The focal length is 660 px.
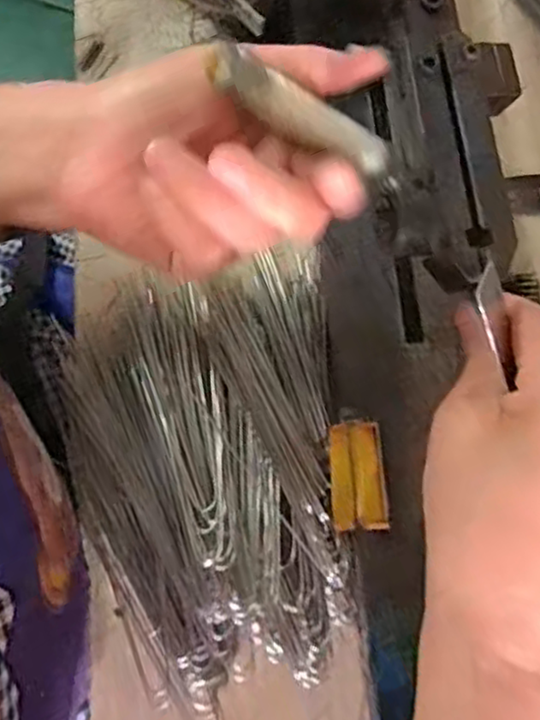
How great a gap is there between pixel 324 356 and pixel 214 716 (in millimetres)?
193

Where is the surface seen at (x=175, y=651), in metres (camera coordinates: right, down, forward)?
(-0.051, 0.142, 0.403)

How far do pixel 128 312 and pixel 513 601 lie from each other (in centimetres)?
26.9

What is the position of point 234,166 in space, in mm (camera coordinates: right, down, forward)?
(-12, -65, 208)

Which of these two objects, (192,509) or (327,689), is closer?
(192,509)

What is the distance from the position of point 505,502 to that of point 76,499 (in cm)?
26.6

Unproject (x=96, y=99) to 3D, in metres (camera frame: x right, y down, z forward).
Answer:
(-0.067, -0.101, 0.235)

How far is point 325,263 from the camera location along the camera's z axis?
0.409 metres

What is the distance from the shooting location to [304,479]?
1.315ft

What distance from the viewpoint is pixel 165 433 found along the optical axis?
394mm

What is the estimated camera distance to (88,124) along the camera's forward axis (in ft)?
0.771

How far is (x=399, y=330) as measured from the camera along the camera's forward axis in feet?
1.306

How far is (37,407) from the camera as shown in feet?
1.373

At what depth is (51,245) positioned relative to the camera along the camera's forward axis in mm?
550

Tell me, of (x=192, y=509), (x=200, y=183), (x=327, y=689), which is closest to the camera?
(x=200, y=183)

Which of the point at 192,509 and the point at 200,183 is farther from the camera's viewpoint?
the point at 192,509

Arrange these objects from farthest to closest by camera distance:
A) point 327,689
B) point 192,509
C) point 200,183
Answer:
point 327,689 → point 192,509 → point 200,183

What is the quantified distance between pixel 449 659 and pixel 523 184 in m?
0.314

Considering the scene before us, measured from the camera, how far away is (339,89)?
238mm

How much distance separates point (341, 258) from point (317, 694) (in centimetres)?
24.1

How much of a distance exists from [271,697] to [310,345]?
19.3 centimetres

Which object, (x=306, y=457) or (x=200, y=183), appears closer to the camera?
(x=200, y=183)

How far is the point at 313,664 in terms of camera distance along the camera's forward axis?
394mm
